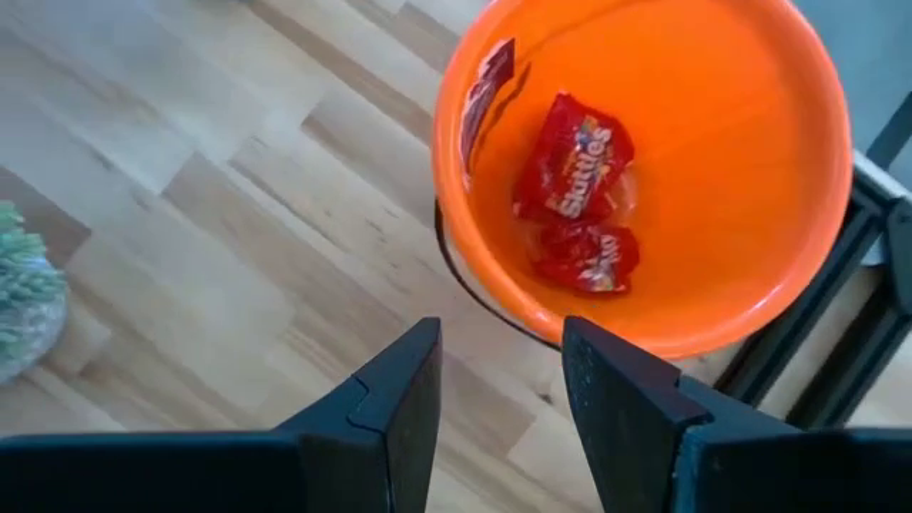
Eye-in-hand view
Give the end-effector-frame move to the orange bucket at <641, 171>, all three parts. Use cm.
Answer: The move is 10.2 centimeters right, 0.3 centimeters up and 20.1 centimeters forward.
